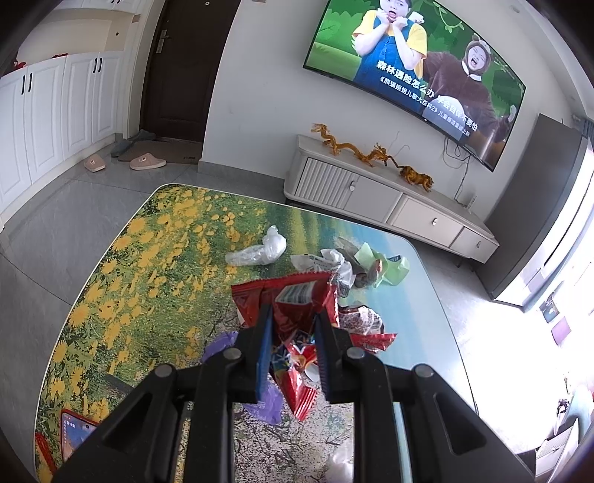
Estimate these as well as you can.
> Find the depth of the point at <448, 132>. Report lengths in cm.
Around 107 cm
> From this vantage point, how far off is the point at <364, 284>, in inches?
Around 13 in
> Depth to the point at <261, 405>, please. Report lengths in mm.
Around 159 mm
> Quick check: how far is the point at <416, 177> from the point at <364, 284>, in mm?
Around 1235 mm
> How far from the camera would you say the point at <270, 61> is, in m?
Around 0.95 m
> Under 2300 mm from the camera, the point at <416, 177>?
Yes
